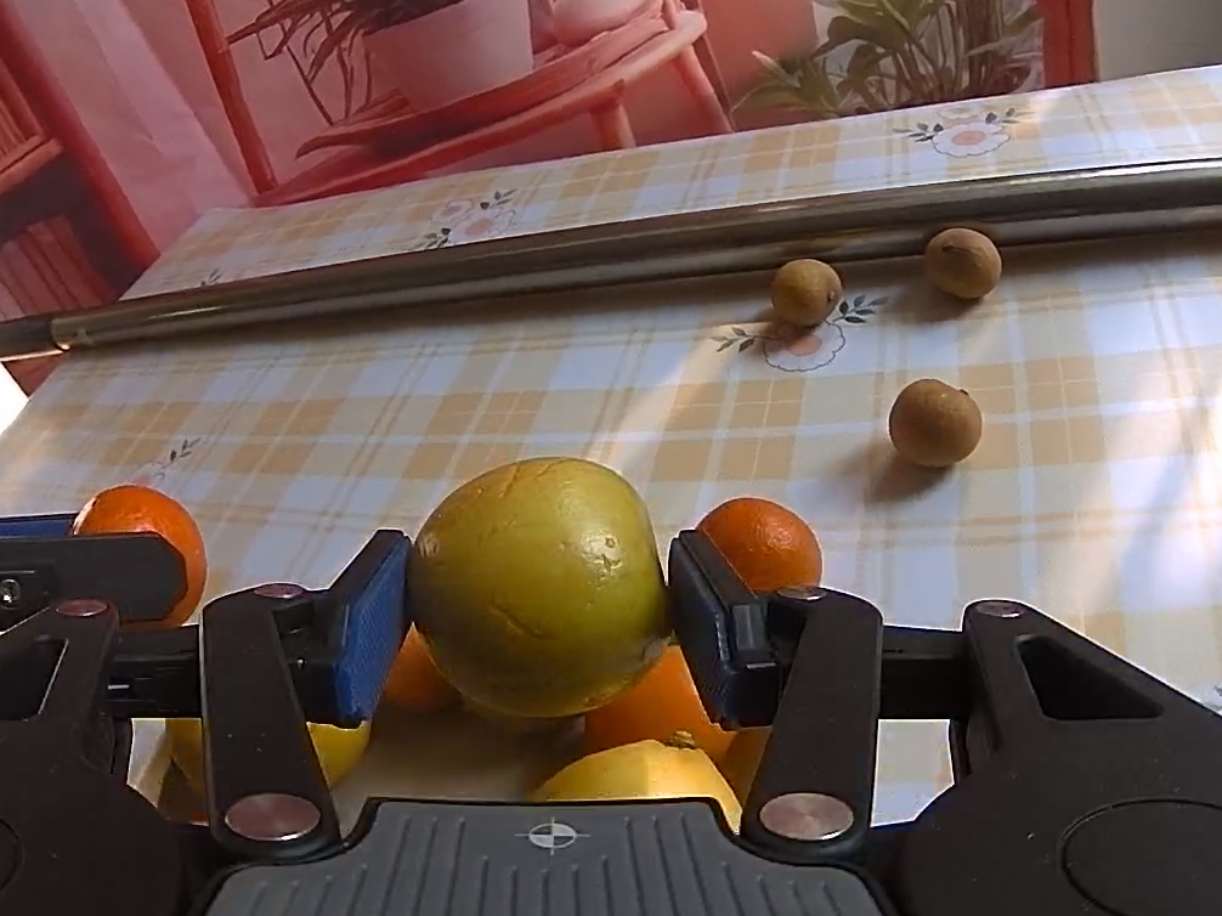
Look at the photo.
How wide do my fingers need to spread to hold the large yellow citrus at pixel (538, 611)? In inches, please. Roughly 1.4 inches
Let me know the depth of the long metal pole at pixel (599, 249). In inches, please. Roughly 15.4 inches
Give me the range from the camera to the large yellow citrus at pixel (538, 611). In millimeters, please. Roughly 114 millimeters
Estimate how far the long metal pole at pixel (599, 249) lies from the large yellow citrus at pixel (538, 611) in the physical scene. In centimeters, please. Roughly 28.7 centimeters
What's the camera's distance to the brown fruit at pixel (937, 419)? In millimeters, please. Roughly 250 millimeters
